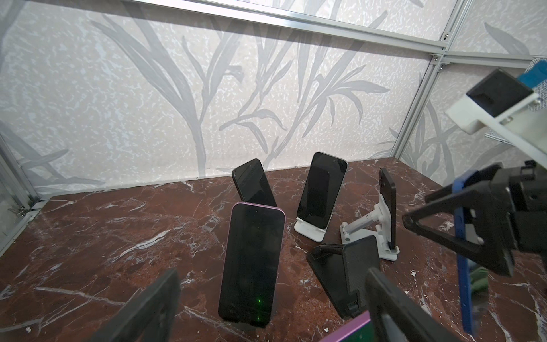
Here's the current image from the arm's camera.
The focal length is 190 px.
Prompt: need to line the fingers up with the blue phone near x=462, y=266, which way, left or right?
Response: right

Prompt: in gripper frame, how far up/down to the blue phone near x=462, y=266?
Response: 75 millimetres down

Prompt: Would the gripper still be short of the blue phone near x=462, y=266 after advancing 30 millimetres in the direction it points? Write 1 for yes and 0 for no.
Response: 1

